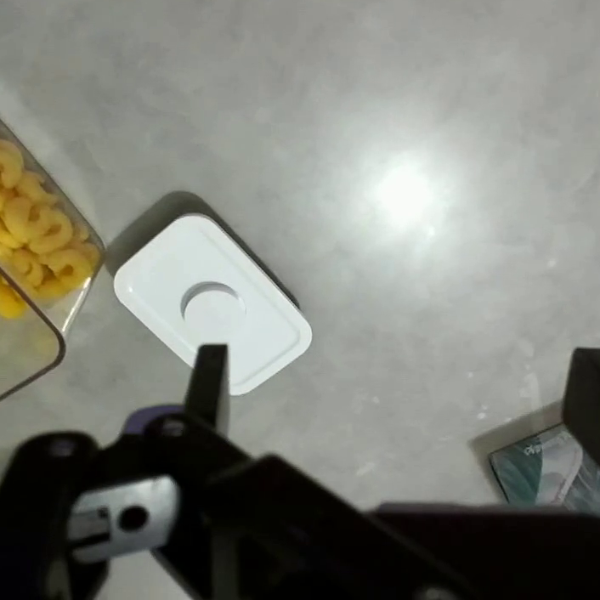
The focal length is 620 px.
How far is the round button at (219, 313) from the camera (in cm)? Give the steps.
Physical size ≈ 5.2 cm
Endpoints: (182, 313), (245, 313)
Size in pixels = 245 − 182 = 63 px
Distance = focal length × physical size / size in pixels = 620 × 5.2 / 63 = 51.2 cm
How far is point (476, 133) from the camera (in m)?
0.497
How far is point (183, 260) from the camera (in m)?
0.500
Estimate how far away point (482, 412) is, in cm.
62.4
